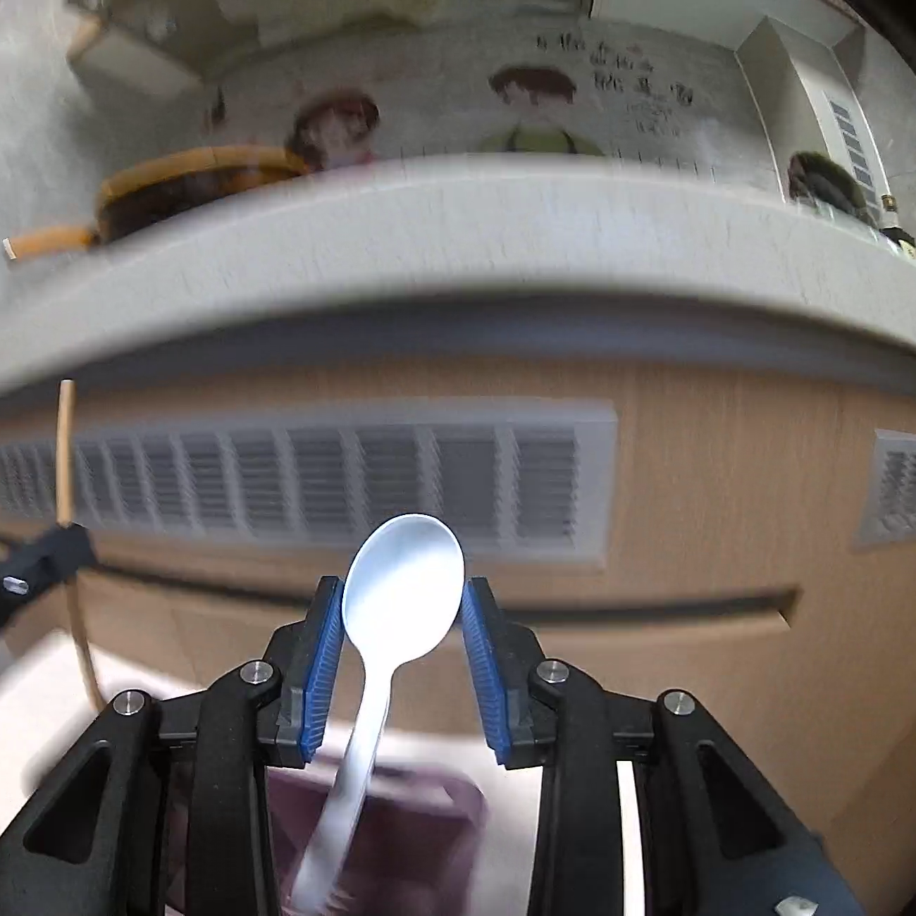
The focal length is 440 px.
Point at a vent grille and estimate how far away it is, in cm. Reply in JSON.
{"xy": [294, 479], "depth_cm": 22.5}
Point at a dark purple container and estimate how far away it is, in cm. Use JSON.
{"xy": [405, 831], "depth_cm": 12.0}
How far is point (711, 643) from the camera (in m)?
0.202
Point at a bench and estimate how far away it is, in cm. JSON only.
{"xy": [405, 232], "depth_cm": 15.5}
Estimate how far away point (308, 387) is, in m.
0.209
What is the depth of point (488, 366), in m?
0.188
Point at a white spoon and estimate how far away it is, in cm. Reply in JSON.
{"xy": [399, 605], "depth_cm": 14.3}
